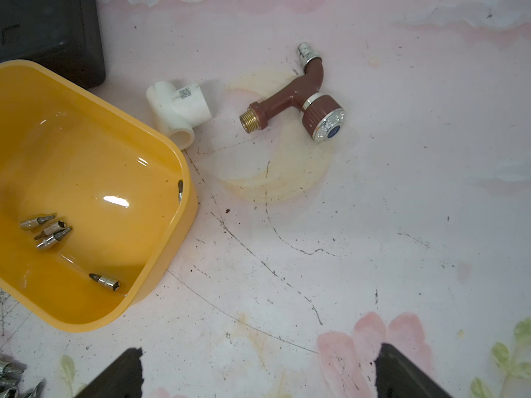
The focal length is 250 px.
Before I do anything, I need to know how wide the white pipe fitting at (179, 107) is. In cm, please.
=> 5.5 centimeters
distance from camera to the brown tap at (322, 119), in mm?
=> 239 millimeters
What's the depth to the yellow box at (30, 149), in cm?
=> 28.8 centimeters
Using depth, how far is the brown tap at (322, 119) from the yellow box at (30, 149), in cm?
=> 32.9 centimeters
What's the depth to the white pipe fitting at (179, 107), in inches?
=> 9.9 inches
